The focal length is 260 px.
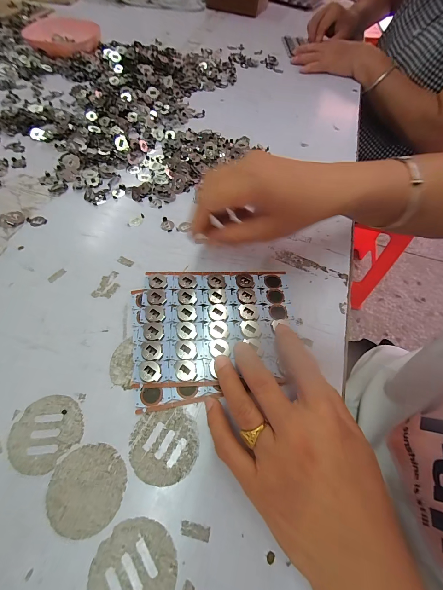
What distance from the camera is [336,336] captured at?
0.839 feet

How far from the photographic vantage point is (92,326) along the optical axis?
25.0 cm

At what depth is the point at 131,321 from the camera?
0.826ft

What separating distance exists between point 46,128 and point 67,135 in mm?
46

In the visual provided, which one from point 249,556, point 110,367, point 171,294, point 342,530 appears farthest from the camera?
point 171,294

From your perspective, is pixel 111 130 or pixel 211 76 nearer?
pixel 111 130

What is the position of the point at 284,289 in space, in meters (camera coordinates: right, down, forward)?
(0.067, -0.006, 0.275)

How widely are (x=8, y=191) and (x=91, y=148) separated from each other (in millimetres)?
125

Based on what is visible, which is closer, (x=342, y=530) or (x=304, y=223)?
(x=342, y=530)

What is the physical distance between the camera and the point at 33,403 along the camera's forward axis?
214 millimetres

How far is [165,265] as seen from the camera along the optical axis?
0.287m

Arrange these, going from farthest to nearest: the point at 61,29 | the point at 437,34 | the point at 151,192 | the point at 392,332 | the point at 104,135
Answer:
the point at 392,332
the point at 61,29
the point at 437,34
the point at 104,135
the point at 151,192

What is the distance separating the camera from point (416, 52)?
0.515m

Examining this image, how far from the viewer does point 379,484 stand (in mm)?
164

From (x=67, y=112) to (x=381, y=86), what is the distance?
0.594 m

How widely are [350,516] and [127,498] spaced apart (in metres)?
0.147

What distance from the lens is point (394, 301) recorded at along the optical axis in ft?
3.961

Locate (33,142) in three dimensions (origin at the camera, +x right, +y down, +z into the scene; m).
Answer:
(-0.280, -0.228, 0.389)

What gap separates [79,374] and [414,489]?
0.278 meters

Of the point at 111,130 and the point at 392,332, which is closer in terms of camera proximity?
the point at 111,130

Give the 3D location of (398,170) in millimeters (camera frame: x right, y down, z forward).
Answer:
(165, -117, 243)

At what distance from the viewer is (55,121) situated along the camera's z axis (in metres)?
0.409

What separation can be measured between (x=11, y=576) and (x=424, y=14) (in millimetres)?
1007
